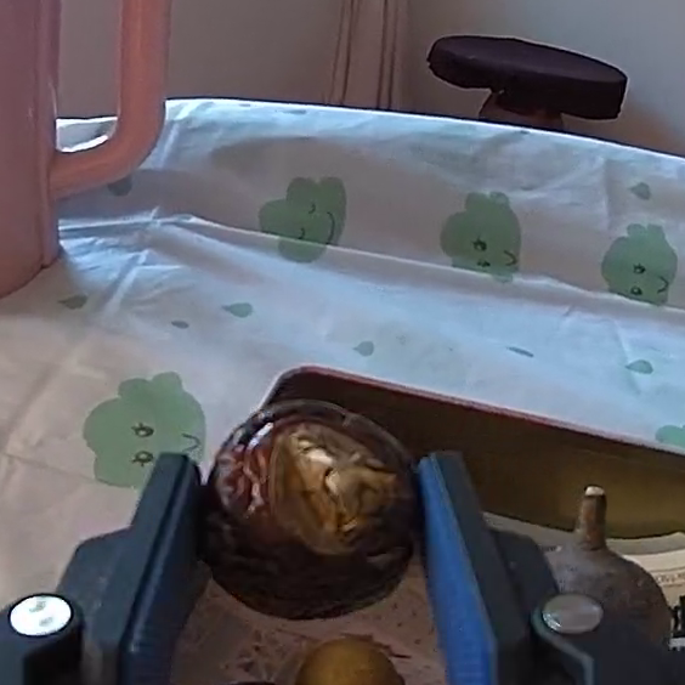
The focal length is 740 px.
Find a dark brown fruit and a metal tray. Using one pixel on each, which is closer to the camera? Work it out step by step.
Dark brown fruit: pixel (311, 521), depth ≈ 10.7 cm
Metal tray: pixel (533, 466), depth ≈ 21.8 cm
Compare the depths: 10.7 < 21.8
Closer to the camera: dark brown fruit
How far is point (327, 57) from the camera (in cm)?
226.4
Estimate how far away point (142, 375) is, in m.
0.288
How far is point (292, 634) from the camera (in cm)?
18.9
